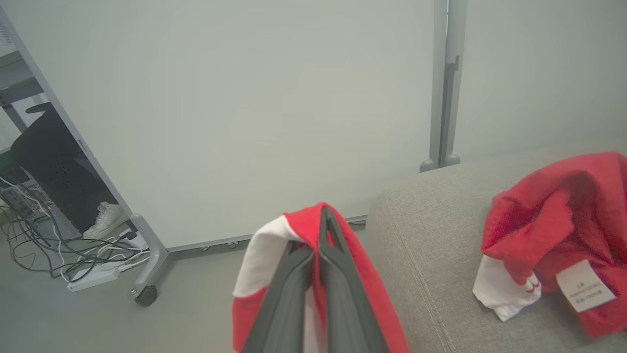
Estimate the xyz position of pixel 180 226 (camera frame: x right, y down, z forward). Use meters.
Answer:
(-0.470, 0.106, 0.847)

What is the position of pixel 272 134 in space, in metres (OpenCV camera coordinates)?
(-0.116, -0.177, 0.681)

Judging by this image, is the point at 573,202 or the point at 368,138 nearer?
the point at 573,202

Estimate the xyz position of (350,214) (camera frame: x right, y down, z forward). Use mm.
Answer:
(130, 61, 834)

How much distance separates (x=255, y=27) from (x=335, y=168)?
0.415 meters

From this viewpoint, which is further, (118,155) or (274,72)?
(118,155)

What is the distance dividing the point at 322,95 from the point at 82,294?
115.8 centimetres

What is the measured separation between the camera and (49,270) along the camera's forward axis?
3.527ft

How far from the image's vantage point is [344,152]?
2.354 ft

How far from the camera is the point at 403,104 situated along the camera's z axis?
64.9 centimetres

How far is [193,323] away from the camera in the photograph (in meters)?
0.697

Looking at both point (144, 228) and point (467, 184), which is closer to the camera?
point (467, 184)

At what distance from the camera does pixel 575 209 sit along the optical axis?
164mm

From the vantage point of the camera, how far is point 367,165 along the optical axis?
0.741 meters

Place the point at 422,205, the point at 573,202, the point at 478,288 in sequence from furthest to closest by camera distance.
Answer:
the point at 422,205 → the point at 478,288 → the point at 573,202

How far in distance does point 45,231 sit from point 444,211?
5.828ft

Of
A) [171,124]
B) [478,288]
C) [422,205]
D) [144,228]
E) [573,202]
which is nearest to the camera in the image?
[573,202]

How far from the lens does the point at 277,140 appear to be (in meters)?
0.691

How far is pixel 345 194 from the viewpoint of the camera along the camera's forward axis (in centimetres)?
79.4

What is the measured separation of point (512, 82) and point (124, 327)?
1.342m

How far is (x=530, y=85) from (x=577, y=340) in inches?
28.58

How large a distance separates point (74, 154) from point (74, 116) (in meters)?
0.769

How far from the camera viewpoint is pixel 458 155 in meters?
0.735
